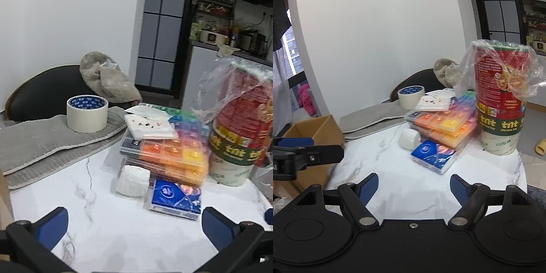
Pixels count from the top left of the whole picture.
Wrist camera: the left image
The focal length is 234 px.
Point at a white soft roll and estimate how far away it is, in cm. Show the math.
Location: (133, 180)
Endpoints: (129, 196), (137, 166)
Size in pixels = sqrt((137 - 129)**2 + (196 - 166)**2) = 31 px
Actual size ~ 4.5 cm
Distance from the camera = focal length * actual size / size in pixels = 234 * 4.5 / 31 = 34.0 cm
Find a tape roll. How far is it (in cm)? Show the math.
Location: (86, 114)
Endpoints: (66, 114), (107, 114)
Size in pixels = 107 - 66 = 41 px
Actual size ~ 8.3 cm
Distance from the camera = focal length * actual size / size in pixels = 234 * 8.3 / 41 = 47.4 cm
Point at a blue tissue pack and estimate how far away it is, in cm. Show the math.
Location: (175, 197)
Endpoints: (151, 193), (200, 204)
Size in pixels = sqrt((200 - 151)**2 + (204 - 193)**2) = 50 px
Actual size ~ 7.0 cm
Distance from the camera = focal length * actual size / size in pixels = 234 * 7.0 / 50 = 32.8 cm
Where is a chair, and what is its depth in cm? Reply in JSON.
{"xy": [45, 92], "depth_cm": 82.7}
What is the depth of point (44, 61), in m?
0.886
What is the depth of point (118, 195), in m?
0.342
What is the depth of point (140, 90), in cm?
272.2
